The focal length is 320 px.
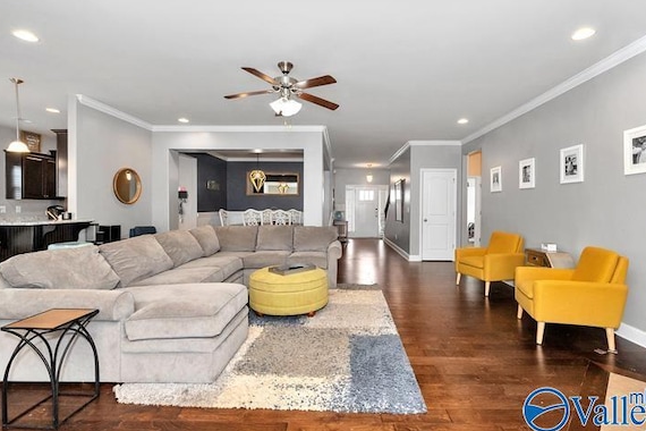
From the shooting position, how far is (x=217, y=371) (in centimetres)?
228

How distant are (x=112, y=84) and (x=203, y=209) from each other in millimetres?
4996

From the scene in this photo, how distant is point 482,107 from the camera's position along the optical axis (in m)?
4.51

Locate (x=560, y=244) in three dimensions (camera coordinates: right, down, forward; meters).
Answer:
(2.86, 0.35, 3.75)

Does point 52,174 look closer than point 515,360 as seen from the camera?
No

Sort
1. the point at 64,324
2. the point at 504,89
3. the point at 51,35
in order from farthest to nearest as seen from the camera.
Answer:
the point at 504,89 → the point at 51,35 → the point at 64,324

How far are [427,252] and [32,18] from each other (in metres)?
6.82

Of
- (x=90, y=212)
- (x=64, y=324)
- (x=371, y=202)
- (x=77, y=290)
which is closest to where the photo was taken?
(x=64, y=324)

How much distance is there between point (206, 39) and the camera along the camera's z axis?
2.78m

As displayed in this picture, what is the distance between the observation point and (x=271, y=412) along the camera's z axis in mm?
1937

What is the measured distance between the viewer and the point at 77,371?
224 centimetres

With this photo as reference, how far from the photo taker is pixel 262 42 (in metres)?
2.80

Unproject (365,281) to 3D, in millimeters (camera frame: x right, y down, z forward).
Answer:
(681, 1040, 5071)

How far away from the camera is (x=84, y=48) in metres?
3.02

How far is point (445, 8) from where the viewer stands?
2.24 metres

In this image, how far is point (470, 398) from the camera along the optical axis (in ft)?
6.66

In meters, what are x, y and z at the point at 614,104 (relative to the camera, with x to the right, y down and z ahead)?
(2.83, -1.07, 2.98)

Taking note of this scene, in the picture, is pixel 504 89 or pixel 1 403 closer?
pixel 1 403

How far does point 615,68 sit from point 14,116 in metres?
8.40

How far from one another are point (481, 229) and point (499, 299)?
91.9 inches

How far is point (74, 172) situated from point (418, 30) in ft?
14.7

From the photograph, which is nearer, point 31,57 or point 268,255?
point 31,57

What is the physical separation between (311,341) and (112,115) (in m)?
4.56
